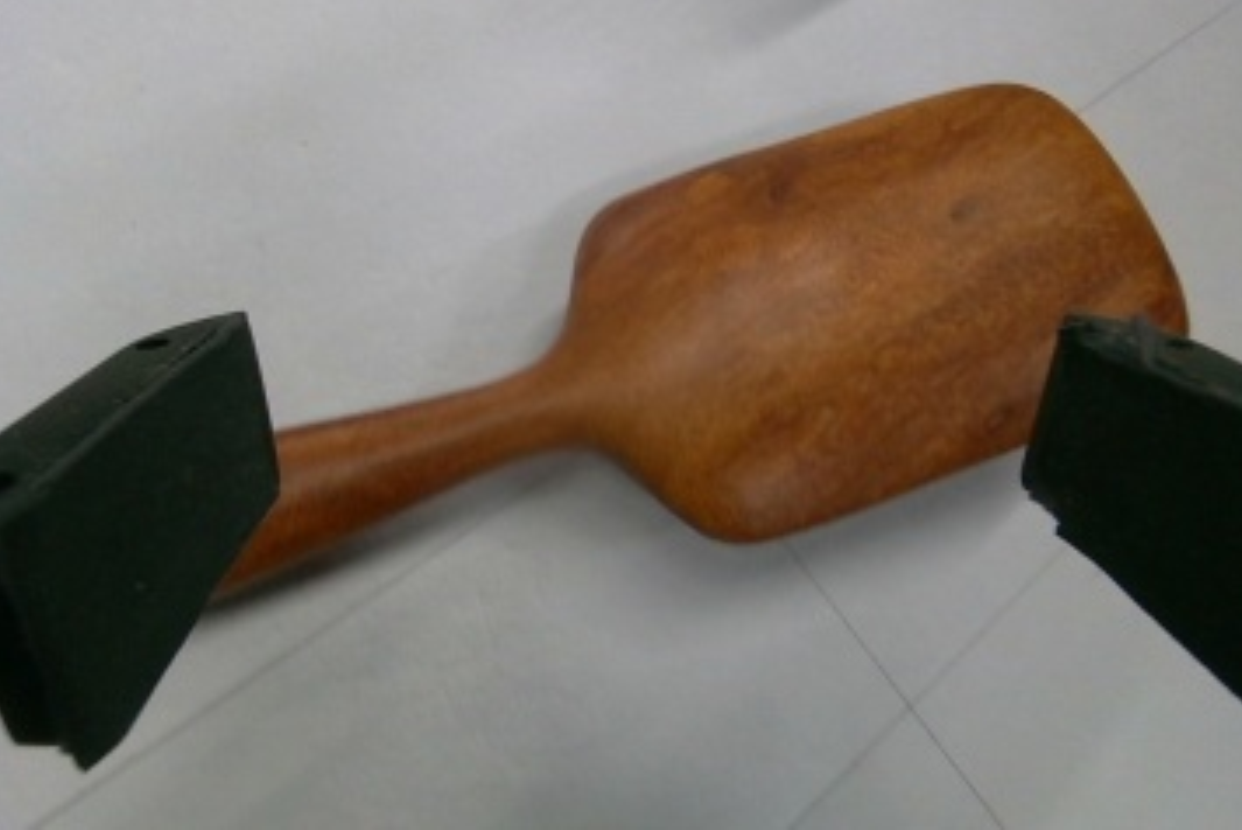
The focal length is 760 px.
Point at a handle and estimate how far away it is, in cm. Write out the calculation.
Location: (369, 464)
Endpoints: (352, 419), (394, 511)
Apparent span = √((394 - 352)² + (511 - 419)²) = 101 px
Actual span ≈ 2.0 cm
Depth = focal length · actual span / apparent span = 760 · 2.0 / 101 = 15.0 cm
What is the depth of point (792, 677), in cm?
17.3
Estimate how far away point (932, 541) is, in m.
0.190
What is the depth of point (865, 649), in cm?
17.8
